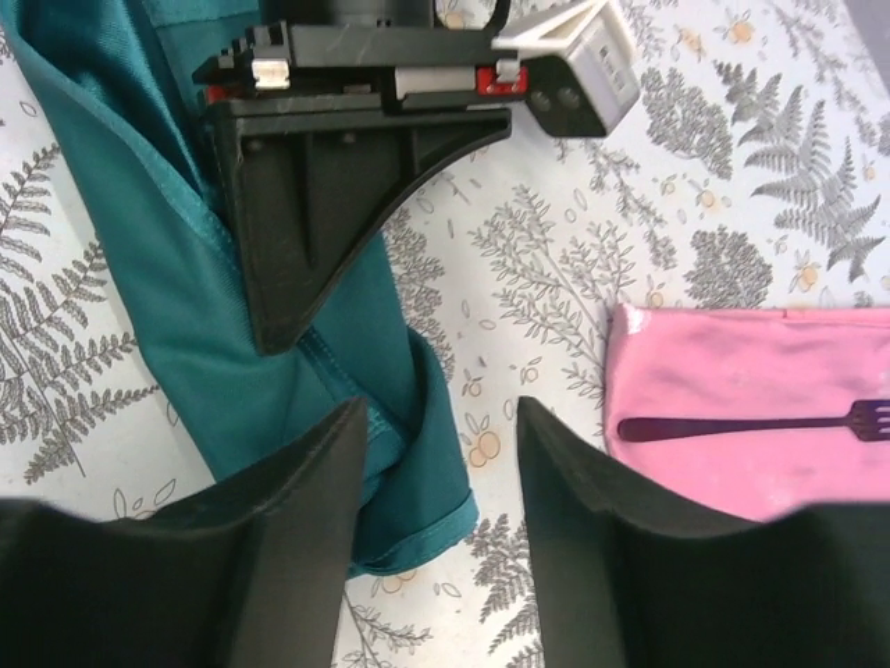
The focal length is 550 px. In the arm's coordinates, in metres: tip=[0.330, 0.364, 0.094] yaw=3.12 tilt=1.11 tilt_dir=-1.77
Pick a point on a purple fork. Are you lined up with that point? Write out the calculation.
Purple fork: pixel (758, 420)
Where the gripper would land, going straight down: (394, 421)
Error right in the picture ≈ 0.198 m
Error up in the picture ≈ 0.006 m
Picture right, in the arm's axes = (cos(yaw), sin(yaw)) = (cos(3.12), sin(3.12)) = (-1.000, 0.022)
Picture up, in the arm's axes = (-sin(yaw), cos(yaw)) = (-0.022, -1.000)
Move = error right * picture right + error up * picture up = 0.198 * (-1.000, 0.022) + 0.006 * (-0.022, -1.000) = (-0.198, -0.002) m
Target = tip + move = (0.330, 0.364) + (-0.198, -0.002) = (0.132, 0.362) m
Length of the move = sqrt((-0.198)^2 + (-0.002)^2) = 0.198 m
Lined up (within 0.02 m)? 0.198 >= 0.02, so no
